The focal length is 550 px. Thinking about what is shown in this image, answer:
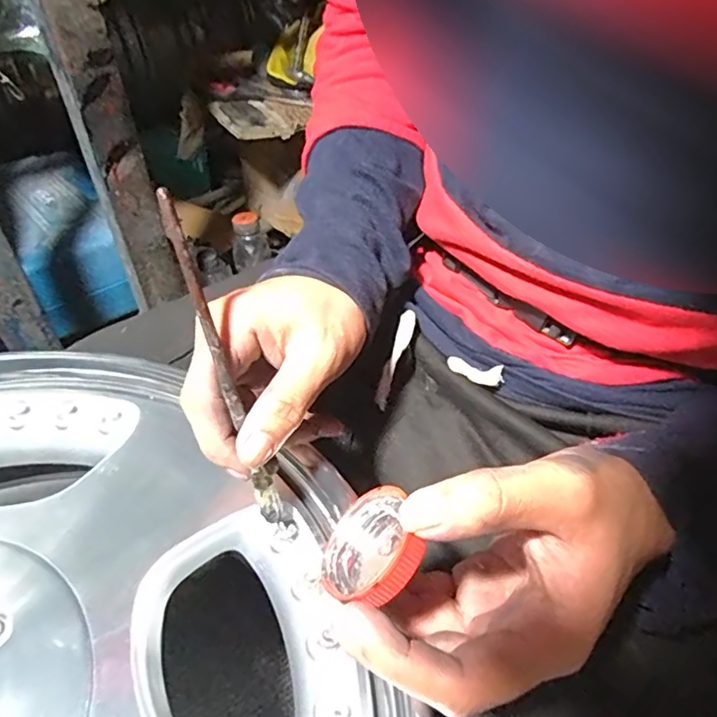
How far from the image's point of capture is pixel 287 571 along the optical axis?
0.28m

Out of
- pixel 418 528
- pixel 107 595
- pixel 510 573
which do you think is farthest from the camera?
pixel 107 595

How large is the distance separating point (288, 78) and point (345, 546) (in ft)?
2.61

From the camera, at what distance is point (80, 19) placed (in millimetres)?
498

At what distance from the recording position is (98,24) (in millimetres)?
510

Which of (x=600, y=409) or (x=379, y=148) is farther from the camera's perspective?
(x=379, y=148)

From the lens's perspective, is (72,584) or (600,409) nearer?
(72,584)

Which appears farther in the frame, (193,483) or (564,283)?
(193,483)

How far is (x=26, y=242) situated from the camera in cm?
68.6

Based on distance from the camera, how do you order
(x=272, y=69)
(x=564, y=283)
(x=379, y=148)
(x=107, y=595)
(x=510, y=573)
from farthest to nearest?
(x=272, y=69)
(x=379, y=148)
(x=564, y=283)
(x=107, y=595)
(x=510, y=573)

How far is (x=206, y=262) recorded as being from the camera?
810 mm

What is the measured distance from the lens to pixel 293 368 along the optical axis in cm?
27.0

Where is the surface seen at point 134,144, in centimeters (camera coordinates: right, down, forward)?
(-23.4, -22.3, 58.4)

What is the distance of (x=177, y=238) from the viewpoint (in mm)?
230

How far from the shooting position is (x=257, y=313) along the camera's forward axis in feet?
0.88

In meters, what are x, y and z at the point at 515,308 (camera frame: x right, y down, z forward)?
(0.094, -0.030, 0.328)

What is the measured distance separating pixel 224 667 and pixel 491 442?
0.27 m

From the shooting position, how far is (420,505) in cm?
19.0

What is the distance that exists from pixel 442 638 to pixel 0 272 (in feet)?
1.70

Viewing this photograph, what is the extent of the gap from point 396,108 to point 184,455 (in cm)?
25.6

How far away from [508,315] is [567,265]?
56 mm

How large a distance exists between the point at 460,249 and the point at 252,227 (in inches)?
23.26

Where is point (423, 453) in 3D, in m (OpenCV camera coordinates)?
(0.041, 0.059, 0.340)
